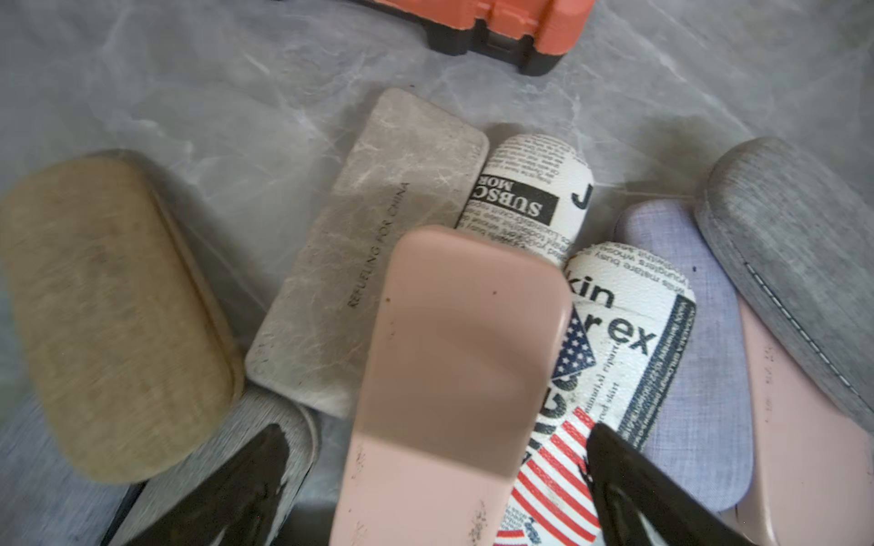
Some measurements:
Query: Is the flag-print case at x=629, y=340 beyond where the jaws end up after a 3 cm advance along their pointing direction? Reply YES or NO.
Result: YES
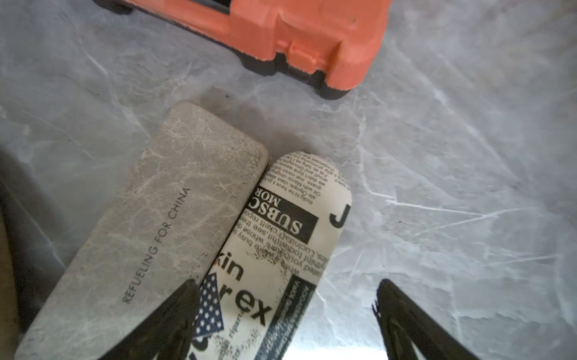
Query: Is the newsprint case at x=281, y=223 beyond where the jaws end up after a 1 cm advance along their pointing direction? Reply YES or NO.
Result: YES
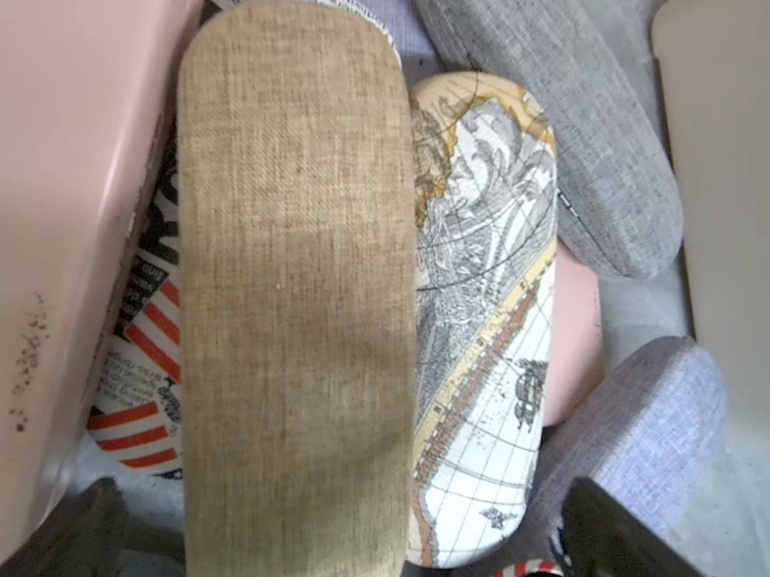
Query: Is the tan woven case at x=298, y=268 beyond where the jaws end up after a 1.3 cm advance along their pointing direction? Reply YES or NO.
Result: YES
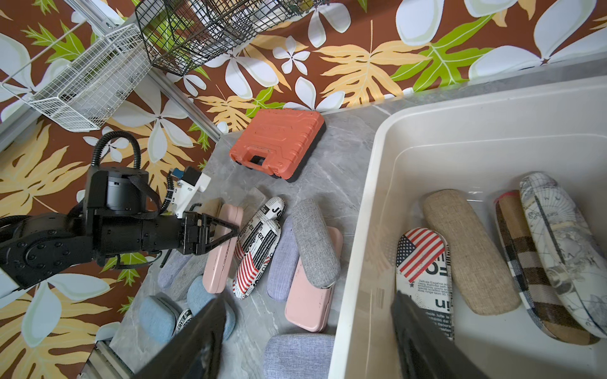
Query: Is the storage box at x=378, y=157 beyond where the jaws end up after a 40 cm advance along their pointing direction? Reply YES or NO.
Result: NO
